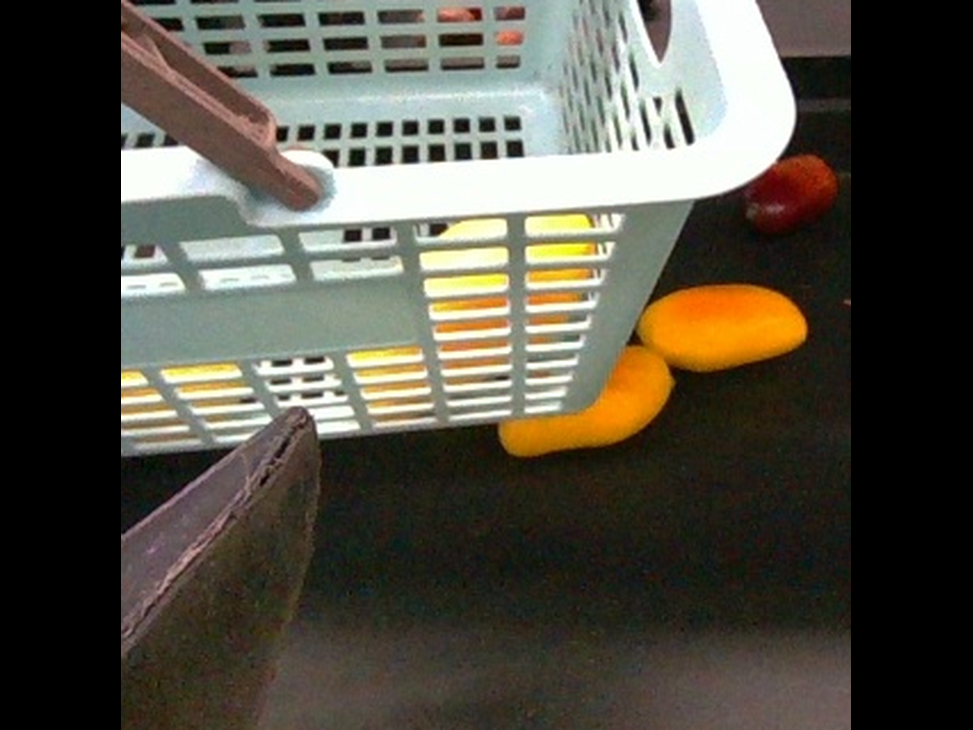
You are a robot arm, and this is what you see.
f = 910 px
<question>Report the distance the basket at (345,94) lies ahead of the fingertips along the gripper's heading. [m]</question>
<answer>0.386 m</answer>
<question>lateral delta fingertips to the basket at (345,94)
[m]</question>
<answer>0.155 m to the left</answer>
